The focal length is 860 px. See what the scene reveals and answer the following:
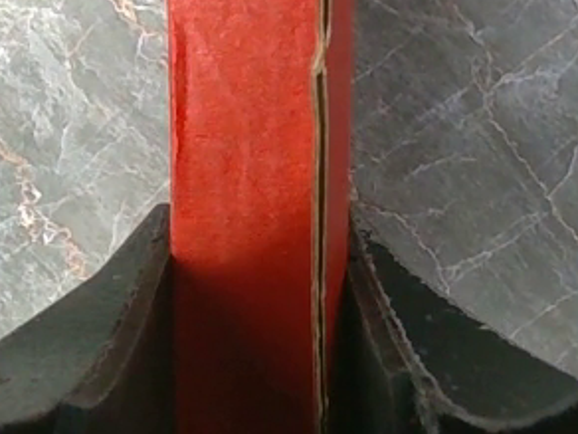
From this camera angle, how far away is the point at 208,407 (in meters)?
0.122

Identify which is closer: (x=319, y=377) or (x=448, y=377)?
(x=448, y=377)

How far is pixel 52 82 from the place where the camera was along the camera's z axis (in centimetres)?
19.6

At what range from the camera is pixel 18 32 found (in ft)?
0.634

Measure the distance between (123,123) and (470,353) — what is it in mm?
129

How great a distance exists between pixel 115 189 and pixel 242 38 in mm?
99

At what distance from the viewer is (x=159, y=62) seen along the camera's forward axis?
0.633ft

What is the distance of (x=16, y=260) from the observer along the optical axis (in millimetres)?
207

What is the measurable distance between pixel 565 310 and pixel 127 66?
0.115 metres

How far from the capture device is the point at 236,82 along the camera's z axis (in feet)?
0.366

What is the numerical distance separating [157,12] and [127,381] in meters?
0.125

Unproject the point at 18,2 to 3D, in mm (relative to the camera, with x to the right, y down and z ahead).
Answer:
(-62, -49, 192)

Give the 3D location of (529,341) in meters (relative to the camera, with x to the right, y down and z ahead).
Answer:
(0.056, 0.028, 0.204)

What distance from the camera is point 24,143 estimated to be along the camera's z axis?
20.0cm

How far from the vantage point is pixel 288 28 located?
10.9 centimetres

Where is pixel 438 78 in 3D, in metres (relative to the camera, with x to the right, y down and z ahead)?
(0.033, -0.031, 0.190)

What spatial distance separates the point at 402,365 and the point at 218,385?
1.77 inches

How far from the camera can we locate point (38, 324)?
0.307 feet
